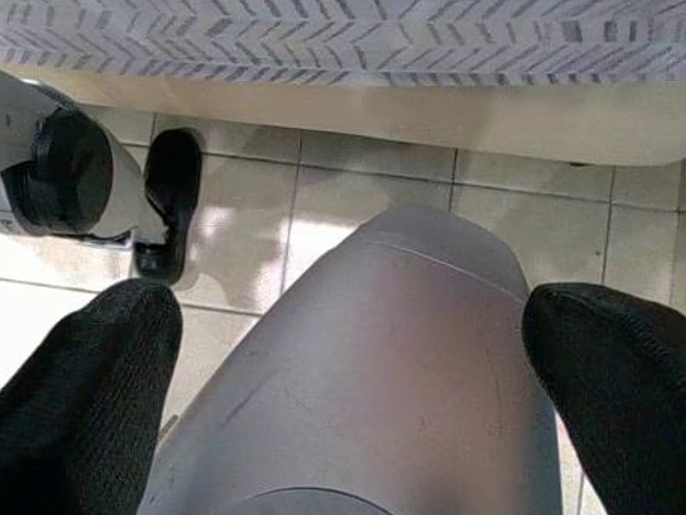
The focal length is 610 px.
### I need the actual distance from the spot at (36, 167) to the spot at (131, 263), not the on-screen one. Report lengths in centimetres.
Roughly 37.4 centimetres.

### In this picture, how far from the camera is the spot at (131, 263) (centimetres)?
The depth is 68.2 centimetres.

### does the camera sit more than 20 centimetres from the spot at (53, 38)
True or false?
True.

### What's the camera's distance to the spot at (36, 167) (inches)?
Looks like 12.6 inches.

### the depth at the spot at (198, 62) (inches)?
About 17.9 inches.

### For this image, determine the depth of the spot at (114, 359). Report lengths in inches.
The camera is 2.9 inches from the spot at (114, 359).

